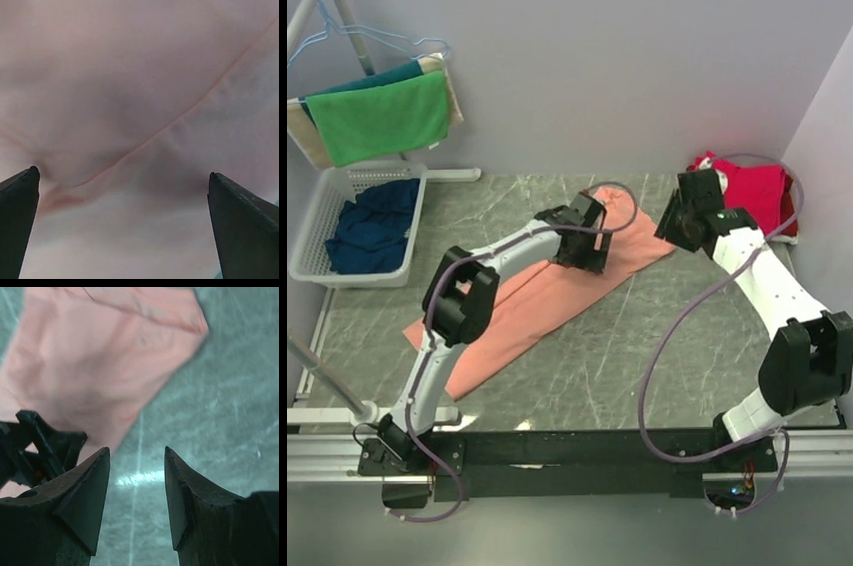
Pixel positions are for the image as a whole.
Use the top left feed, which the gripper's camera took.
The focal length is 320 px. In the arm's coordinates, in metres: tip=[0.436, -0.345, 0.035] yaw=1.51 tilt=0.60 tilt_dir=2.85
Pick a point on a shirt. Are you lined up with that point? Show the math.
Shirt: at (120, 63)
Going straight down, the gripper lands at: (119, 165)
Offset right in the image ≈ 0.000 m
Offset up in the image ≈ 0.051 m
Image right, in the arm's axes = (cos(yaw), sin(yaw)) = (cos(1.51), sin(1.51)) = (0.061, 0.998)
Image up, in the arm's axes = (-sin(yaw), cos(yaw)) = (-0.998, 0.061)
Move = offset right · image right + offset up · image up = 0.000 · (0.061, 0.998) + 0.051 · (-0.998, 0.061) = (-0.051, 0.003) m
Target = tip + move = (0.436, -0.345) + (-0.051, 0.003) = (0.385, -0.342) m
Length of the move = √((-0.051)² + 0.003²) = 0.051 m
Lined up (within 0.02 m)? 0.051 ≥ 0.02, so no
